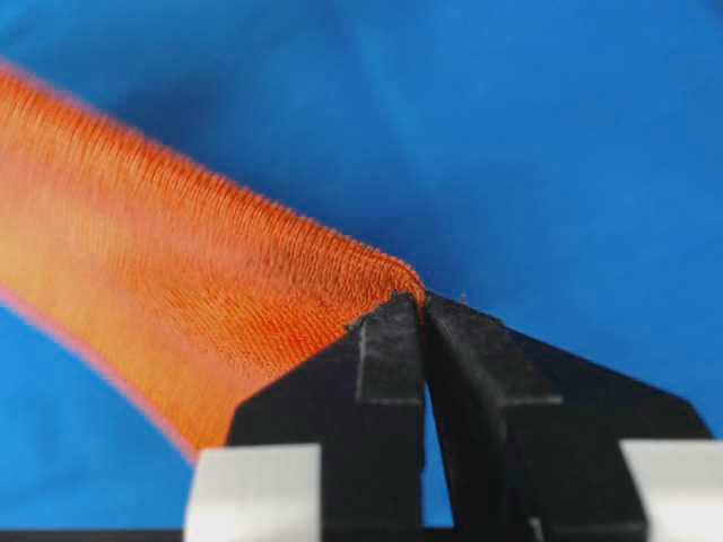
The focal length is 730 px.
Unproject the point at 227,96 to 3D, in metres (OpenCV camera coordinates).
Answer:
(-0.062, -0.089, 0.352)

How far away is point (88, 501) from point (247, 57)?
0.21 meters

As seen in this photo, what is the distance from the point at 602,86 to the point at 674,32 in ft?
0.16

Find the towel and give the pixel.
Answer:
(202, 294)

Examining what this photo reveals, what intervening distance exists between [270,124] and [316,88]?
0.094ft

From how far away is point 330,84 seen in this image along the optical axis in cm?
35.2

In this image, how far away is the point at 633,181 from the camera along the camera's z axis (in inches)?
13.03

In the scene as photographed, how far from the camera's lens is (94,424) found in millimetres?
303

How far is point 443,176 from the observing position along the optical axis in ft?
1.10

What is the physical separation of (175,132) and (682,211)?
0.770 ft

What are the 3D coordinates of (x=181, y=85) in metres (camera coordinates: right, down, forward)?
(-0.085, -0.095, 0.354)

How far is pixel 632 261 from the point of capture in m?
0.32

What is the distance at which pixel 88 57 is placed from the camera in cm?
36.1

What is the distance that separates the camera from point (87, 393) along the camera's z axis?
30.8 cm

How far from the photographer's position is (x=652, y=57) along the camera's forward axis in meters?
0.35
